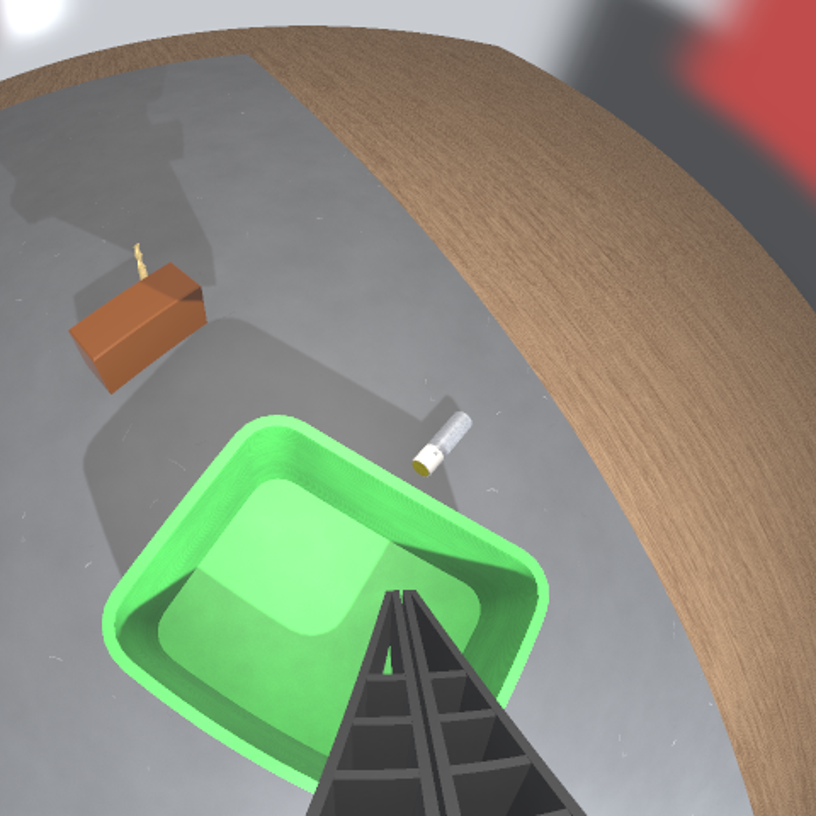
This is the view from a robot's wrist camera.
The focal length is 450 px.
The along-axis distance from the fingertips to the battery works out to 18 centimeters.
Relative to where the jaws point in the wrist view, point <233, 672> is 11 centimeters down.
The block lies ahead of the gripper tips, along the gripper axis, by 17 centimeters.
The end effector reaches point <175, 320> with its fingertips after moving 13 centimeters to the left, 7 centimeters up and 20 centimeters forward.
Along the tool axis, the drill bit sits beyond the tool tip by 26 centimeters.
